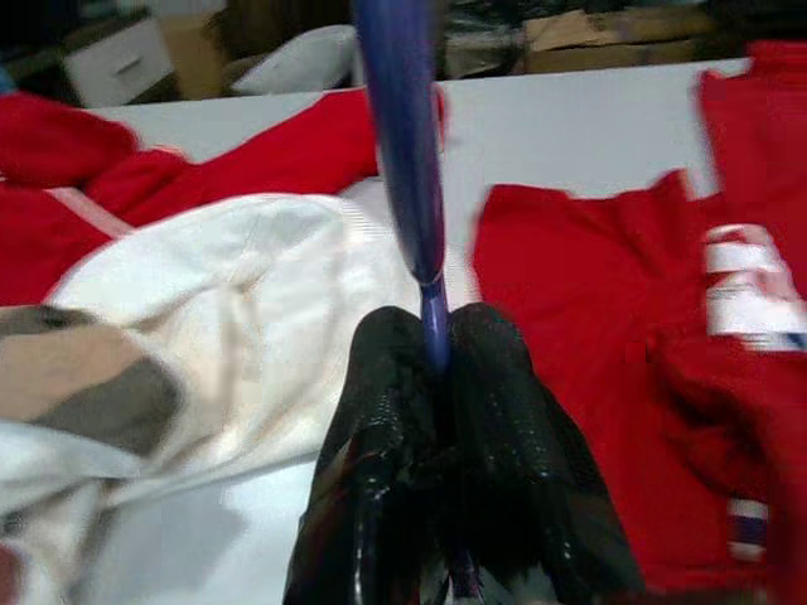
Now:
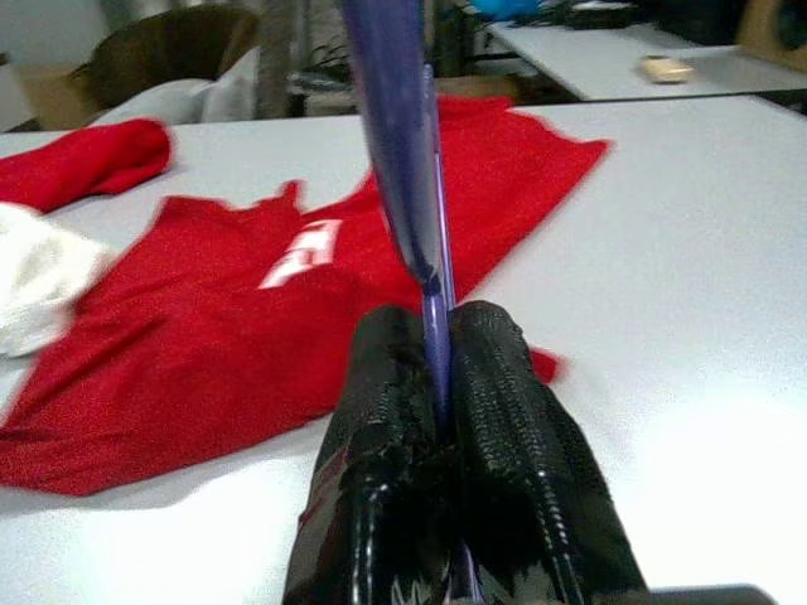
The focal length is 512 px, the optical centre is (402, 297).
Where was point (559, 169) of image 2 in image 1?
out of view
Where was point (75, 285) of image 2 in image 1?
hidden
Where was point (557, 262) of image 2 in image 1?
out of view
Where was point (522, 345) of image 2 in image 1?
on the gripper
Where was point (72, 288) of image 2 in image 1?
hidden
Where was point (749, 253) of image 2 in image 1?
out of view
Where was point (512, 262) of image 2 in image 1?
out of view
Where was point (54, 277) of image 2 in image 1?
hidden
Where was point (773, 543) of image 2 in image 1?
out of view
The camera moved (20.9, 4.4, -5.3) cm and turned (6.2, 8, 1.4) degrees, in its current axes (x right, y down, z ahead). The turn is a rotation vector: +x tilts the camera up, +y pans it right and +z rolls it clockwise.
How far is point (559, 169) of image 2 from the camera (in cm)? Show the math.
In image 1: out of view, so can't triangulate
Depth by eye ≈ 44.4 cm
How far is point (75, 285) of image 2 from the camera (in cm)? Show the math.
In image 1: hidden, so can't triangulate
Depth by eye ≈ 31.5 cm
